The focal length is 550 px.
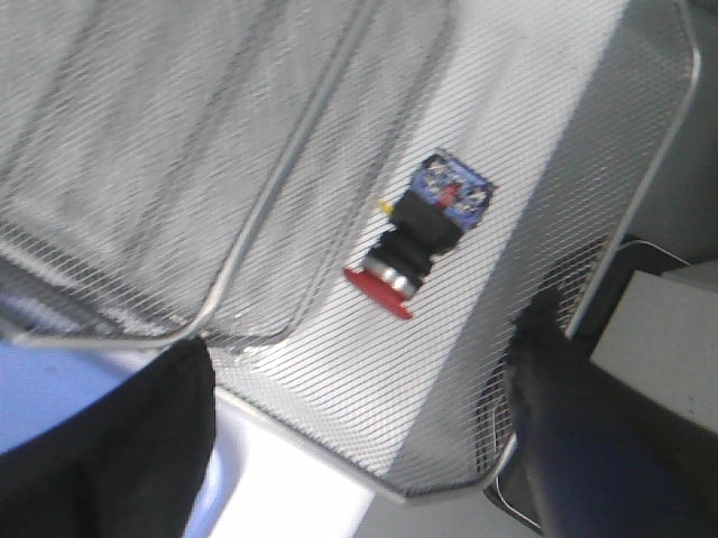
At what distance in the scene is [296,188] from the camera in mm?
358

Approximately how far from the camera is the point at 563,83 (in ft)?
1.176

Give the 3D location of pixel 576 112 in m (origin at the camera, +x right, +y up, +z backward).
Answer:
(0.140, 0.085, -0.357)

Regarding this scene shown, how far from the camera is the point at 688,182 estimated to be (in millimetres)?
1010

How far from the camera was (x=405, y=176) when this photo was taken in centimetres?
36.0

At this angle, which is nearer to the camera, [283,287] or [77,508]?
[77,508]

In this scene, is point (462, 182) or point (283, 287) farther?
point (283, 287)

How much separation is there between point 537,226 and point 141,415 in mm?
310

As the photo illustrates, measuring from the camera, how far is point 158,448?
0.084 meters

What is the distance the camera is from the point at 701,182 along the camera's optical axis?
100.9cm

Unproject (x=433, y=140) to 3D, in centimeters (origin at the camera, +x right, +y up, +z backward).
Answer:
(4.9, 6.8, -36.1)

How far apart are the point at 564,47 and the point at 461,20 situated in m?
0.069

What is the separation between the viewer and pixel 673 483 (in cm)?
6.3

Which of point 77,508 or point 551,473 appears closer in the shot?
point 77,508

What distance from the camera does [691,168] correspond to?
1012 millimetres

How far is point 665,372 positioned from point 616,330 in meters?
0.154

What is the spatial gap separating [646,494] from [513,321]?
286 mm

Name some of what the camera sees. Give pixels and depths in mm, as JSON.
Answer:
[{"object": "button", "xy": [421, 233], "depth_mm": 266}]
